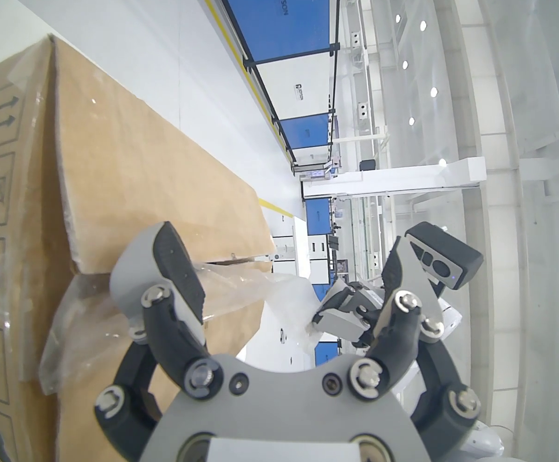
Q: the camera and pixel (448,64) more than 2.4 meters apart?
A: Yes
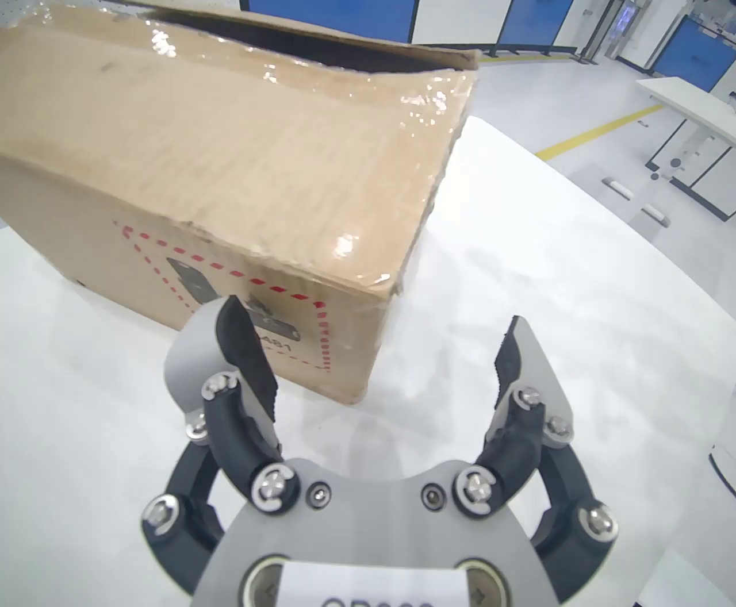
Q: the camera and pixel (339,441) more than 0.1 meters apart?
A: Yes
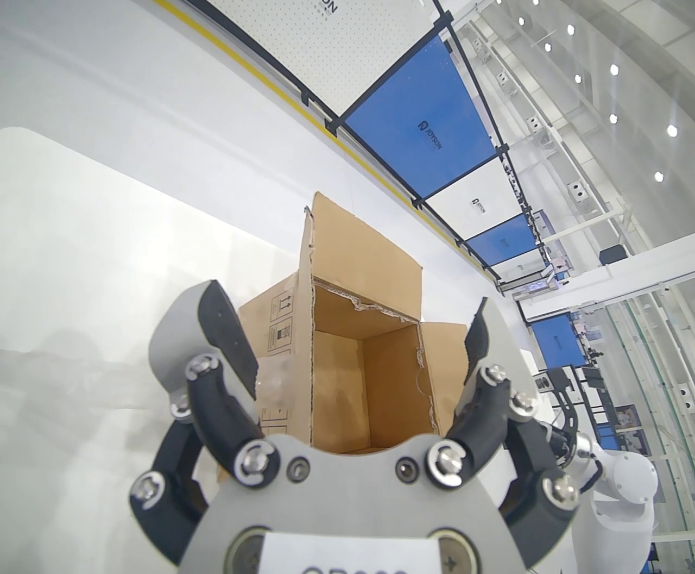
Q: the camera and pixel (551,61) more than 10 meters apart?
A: No
